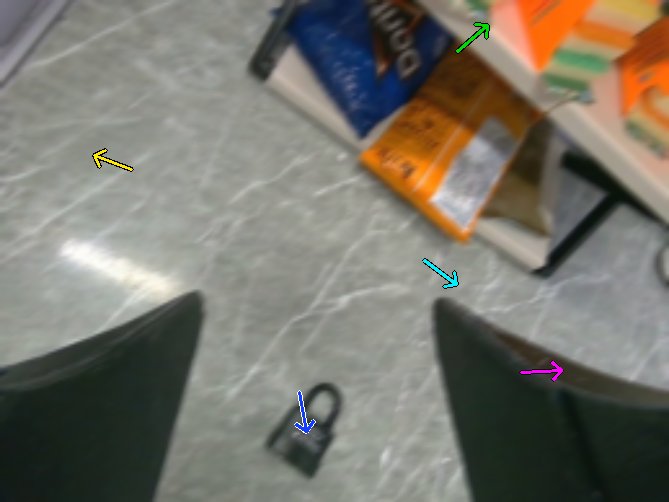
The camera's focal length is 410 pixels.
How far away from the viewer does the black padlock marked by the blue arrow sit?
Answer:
408 millimeters
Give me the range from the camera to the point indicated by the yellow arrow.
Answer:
398 millimeters
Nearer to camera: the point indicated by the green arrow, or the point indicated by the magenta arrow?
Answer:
the point indicated by the magenta arrow
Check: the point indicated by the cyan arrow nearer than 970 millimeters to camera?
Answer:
yes
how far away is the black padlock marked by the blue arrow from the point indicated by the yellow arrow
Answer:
344 millimeters
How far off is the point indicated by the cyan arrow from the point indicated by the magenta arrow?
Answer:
497 millimeters
